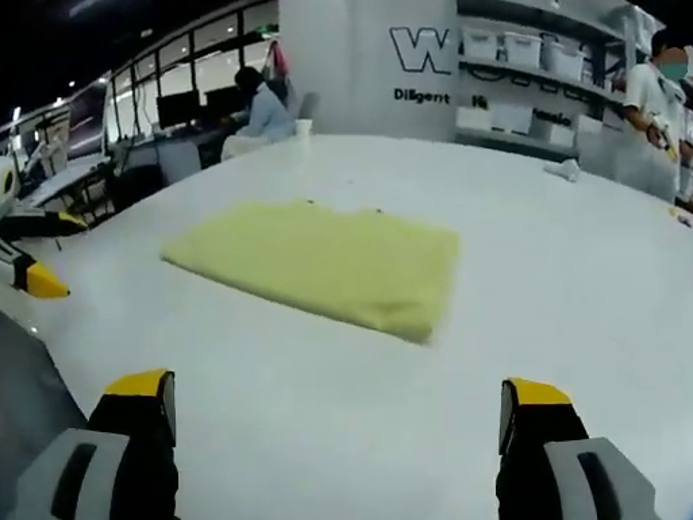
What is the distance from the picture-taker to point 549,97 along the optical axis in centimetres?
182.4

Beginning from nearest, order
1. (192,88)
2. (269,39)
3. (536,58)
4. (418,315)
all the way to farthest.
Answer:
1. (418,315)
2. (536,58)
3. (269,39)
4. (192,88)

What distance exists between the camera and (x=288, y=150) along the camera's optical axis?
2.880ft

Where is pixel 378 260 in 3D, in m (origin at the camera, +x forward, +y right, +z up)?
(0.326, 0.037, 0.000)

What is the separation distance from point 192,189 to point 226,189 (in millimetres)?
113

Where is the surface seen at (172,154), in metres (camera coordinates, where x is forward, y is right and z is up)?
(1.979, -1.471, 0.885)

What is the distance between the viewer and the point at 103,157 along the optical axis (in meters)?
0.493

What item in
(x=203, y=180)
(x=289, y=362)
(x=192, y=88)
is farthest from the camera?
(x=192, y=88)

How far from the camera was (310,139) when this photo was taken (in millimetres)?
1041

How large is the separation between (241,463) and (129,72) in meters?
6.484

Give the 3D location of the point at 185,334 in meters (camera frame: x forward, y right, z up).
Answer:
(0.231, -0.149, -0.071)

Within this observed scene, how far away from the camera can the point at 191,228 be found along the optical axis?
1.360ft

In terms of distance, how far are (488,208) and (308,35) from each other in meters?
2.666

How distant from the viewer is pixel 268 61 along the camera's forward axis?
7.171ft

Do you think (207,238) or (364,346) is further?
(207,238)

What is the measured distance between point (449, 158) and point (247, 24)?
3.802 meters

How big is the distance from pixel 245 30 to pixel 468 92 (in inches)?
118.20

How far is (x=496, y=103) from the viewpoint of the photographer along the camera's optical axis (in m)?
1.820

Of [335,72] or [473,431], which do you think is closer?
[473,431]

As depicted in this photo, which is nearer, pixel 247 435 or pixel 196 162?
pixel 247 435

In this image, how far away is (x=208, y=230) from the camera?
39.9 centimetres

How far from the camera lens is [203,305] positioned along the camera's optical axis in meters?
0.265

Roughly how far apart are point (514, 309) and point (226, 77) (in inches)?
172.78
